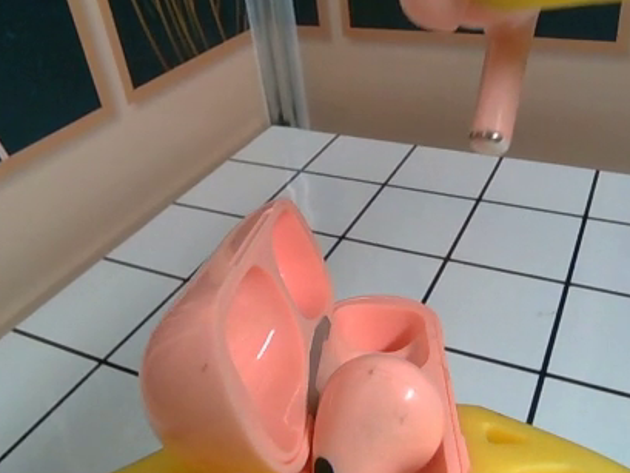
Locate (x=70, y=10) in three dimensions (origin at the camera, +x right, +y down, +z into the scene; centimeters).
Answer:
(-21.2, -19.7, 53.9)

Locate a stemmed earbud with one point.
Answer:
[492,74]

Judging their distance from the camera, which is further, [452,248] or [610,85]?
[610,85]

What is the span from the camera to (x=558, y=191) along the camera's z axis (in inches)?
22.71

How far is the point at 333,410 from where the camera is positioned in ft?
0.228

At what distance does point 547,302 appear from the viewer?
454 millimetres

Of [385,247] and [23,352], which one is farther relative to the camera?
[385,247]

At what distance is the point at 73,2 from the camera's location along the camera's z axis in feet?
1.775

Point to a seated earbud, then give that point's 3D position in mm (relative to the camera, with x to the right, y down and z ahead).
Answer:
(368,416), at (6, 20, 67)

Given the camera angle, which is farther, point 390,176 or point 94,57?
point 390,176

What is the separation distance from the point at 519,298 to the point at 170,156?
0.408 metres

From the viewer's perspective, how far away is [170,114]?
2.193ft

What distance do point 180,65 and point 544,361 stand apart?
482 mm

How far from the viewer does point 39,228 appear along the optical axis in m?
0.554

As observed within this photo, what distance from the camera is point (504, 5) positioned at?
72 millimetres

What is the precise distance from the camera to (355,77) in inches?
30.35

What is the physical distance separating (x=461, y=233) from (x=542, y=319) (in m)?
0.127

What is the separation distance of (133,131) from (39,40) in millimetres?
131

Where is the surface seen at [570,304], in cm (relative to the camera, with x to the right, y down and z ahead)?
(19.4, 5.2, 44.9)
